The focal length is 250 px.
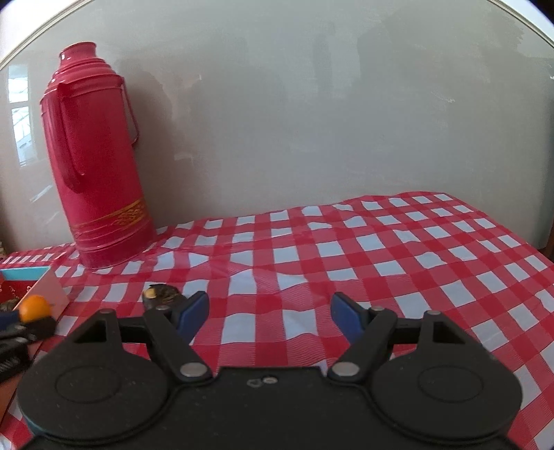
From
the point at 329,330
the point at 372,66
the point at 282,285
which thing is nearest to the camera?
the point at 329,330

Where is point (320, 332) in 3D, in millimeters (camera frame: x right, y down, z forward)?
(40, 79, 195)

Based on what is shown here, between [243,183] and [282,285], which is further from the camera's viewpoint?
[243,183]

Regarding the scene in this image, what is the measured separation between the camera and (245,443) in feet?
0.116

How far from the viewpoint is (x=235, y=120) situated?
399 millimetres

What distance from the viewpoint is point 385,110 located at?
39.4cm

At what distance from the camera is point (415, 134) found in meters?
0.411

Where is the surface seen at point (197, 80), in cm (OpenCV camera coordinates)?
(-12.3, -25.9, 36.4)

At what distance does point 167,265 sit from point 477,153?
2.126 feet

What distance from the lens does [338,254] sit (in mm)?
296

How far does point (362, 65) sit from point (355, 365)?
467 mm

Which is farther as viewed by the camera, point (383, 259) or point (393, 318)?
point (383, 259)

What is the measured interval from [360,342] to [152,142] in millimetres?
455

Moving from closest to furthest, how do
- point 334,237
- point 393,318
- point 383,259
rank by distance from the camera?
point 393,318, point 383,259, point 334,237

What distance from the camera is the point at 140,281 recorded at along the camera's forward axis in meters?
0.289

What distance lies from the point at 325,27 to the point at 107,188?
0.433 m

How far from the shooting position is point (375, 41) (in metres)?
0.336

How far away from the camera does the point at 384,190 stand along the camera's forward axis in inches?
17.97

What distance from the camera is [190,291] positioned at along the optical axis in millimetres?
266

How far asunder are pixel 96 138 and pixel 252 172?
0.263 meters

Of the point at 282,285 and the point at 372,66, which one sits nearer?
the point at 282,285

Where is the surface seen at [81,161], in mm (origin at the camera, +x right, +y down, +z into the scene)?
(-249, -96, 260)

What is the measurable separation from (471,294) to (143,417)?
0.274 metres
